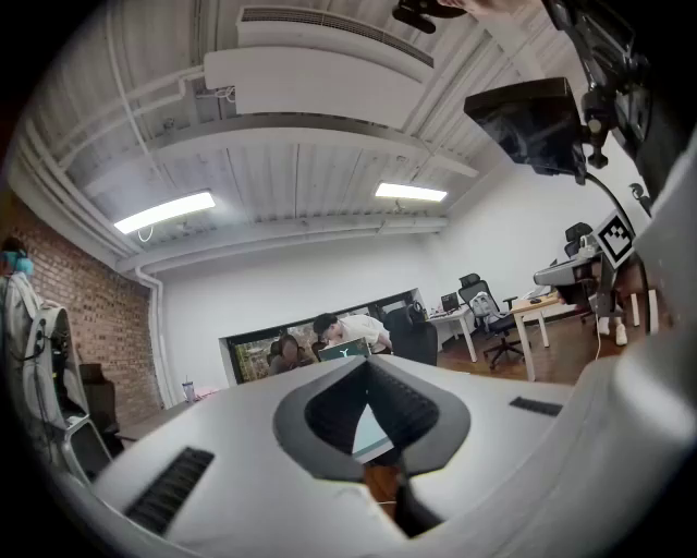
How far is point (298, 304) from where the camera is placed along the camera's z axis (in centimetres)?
230.5

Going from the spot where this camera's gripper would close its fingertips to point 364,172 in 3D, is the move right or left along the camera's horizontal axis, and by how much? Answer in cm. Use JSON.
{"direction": "right", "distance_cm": 8.6}

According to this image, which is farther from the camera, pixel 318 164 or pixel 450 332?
pixel 450 332

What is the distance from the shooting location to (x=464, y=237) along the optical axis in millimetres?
2715

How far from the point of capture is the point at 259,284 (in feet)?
7.172

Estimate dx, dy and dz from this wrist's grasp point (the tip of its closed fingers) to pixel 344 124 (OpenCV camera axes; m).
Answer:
(-0.122, -1.447, 1.080)

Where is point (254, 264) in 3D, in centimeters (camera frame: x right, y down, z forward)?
(-155.3, -18.2, 224.4)

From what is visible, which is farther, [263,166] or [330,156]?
[330,156]

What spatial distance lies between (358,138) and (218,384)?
320.8 centimetres

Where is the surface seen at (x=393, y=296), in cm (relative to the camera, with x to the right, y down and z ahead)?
(68.8, 38.9, 302.8)

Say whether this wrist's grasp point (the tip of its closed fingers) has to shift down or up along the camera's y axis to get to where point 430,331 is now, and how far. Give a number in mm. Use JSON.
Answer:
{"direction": "down", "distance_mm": 257}

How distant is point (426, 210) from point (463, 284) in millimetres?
1862

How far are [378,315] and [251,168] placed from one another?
279.4 cm

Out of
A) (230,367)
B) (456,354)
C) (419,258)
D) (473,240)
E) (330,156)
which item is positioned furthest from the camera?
(419,258)

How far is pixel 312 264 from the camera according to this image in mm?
2555

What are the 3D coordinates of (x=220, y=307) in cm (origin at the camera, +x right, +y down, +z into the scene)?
(-189.8, 44.0, 188.1)

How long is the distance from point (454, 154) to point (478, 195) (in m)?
0.905

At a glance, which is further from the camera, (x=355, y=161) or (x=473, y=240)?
(x=473, y=240)

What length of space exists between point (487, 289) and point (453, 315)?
2.038ft

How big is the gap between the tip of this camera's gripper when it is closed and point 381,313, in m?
2.881

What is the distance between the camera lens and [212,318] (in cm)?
179.3

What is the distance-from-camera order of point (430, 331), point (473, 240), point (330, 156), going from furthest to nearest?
point (473, 240)
point (330, 156)
point (430, 331)

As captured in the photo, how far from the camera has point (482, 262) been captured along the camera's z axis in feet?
8.150

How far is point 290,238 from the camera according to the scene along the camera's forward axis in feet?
6.764

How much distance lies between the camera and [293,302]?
2.285 metres

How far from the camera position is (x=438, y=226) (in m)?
2.886

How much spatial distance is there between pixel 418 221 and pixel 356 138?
1.818 m
